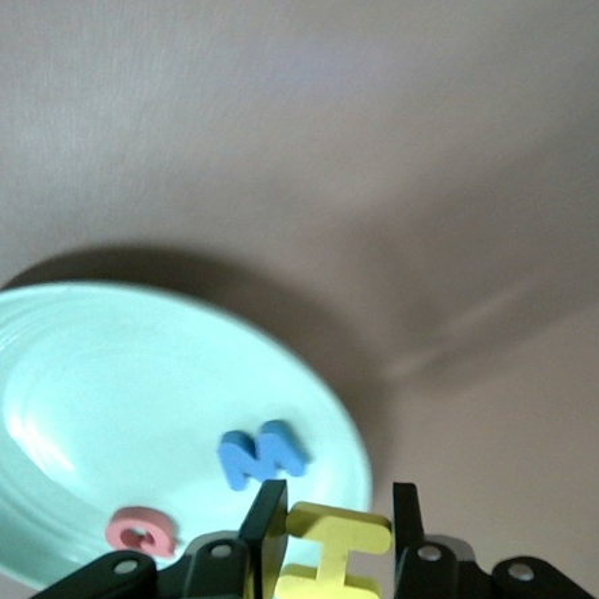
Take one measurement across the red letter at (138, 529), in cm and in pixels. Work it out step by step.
Real size ~ 3.5 cm
Endpoints: (108, 523), (175, 537)
Size in the image = sqrt((175 - 108)**2 + (537 - 523)**2) = 68 px
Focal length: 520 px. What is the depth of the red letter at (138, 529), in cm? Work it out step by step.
Depth = focal length * real size / size in the image = 520 * 3.5 / 68 = 26.8 cm
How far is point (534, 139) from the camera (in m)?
0.18
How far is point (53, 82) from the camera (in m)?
0.17
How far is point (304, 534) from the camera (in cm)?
14.7
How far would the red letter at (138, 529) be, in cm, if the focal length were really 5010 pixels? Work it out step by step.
Depth = focal length * real size / size in the image = 5010 * 3.5 / 68 = 257.9 cm
